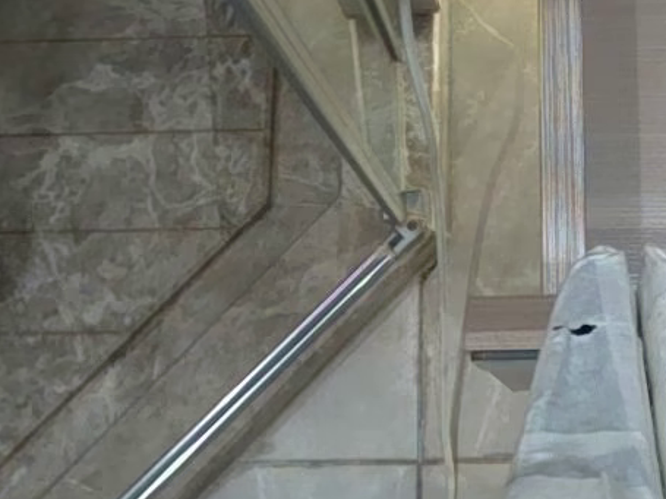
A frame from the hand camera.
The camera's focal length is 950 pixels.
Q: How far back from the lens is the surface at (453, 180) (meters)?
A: 0.723 m
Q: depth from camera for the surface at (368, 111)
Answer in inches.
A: 27.7 in
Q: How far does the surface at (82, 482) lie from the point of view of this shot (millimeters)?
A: 705 mm
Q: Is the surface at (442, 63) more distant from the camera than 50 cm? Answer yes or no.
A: yes
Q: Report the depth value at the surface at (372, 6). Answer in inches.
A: 24.8 in
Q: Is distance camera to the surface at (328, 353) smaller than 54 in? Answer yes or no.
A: yes
